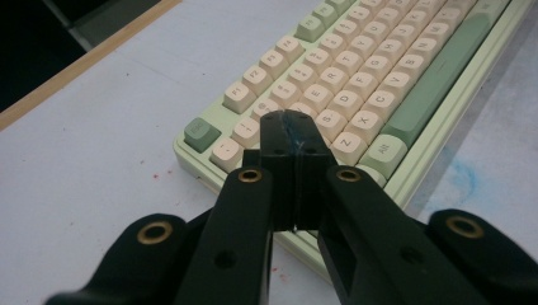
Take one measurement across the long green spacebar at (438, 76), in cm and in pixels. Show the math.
Actual size ≈ 1.7 cm
Endpoints: (428, 69), (451, 85)
Size in the image = √((451 − 428)² + (85 − 69)²) = 28 px
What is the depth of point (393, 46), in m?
0.189
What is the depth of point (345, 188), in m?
0.071
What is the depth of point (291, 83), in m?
0.191
